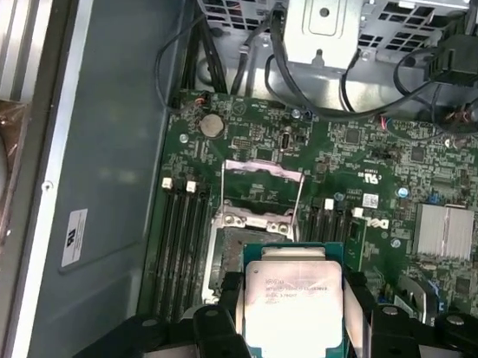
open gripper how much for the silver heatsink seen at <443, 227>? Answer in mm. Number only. 46
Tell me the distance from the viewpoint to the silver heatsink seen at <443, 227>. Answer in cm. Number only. 28.3
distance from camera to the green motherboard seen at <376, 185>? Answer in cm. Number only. 29.7
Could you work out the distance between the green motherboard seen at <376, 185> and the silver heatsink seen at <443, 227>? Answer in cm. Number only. 6.4
